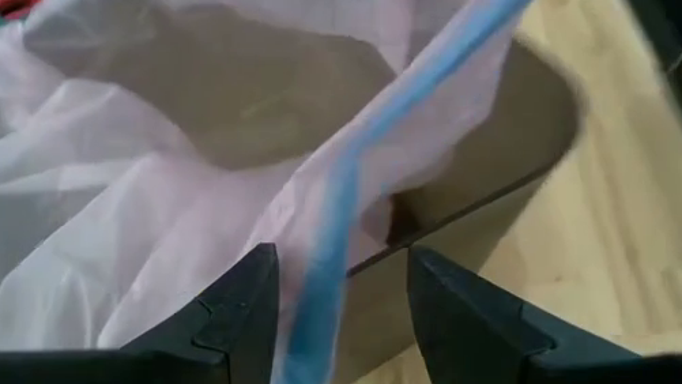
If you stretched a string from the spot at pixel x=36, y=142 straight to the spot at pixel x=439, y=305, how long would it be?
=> 16.3 cm
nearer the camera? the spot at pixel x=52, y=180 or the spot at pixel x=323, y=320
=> the spot at pixel x=323, y=320
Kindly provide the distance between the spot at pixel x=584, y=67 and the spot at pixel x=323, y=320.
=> 36.3 cm
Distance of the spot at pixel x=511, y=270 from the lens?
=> 32.3 cm
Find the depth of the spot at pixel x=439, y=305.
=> 8.7 cm
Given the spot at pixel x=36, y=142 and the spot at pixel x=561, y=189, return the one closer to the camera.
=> the spot at pixel x=36, y=142
